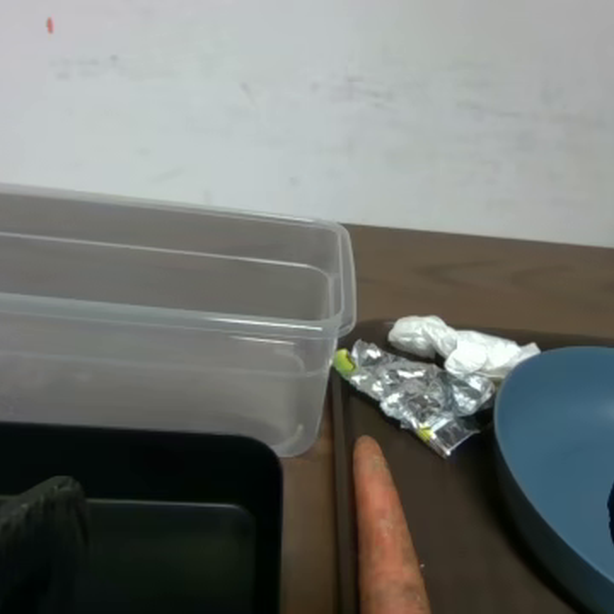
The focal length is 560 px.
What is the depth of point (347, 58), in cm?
53.1
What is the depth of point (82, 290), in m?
0.38
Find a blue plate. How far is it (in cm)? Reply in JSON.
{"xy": [608, 411], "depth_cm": 36.5}
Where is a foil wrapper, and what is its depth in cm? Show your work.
Position in the image: (428, 398)
Edges: (363, 341), (475, 425)
Apparent span = √((475 - 363)² + (425 - 341)²) = 140 px
Actual span ≈ 9.2 cm
Distance = focal length · actual span / apparent span = 560 · 9.2 / 140 = 36.8 cm
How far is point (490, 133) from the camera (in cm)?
58.2
